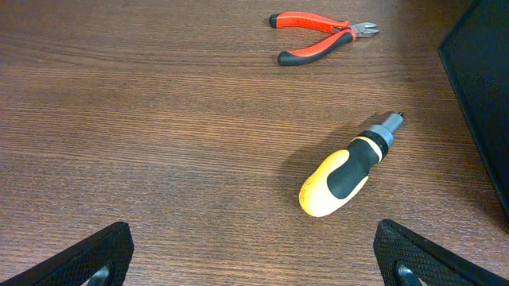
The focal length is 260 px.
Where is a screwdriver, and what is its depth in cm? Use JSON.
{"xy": [338, 179], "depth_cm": 16.3}
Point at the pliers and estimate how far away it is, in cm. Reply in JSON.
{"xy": [347, 32], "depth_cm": 25.2}
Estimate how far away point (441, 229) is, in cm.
17.6
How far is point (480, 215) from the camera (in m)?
0.179
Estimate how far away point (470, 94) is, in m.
0.212
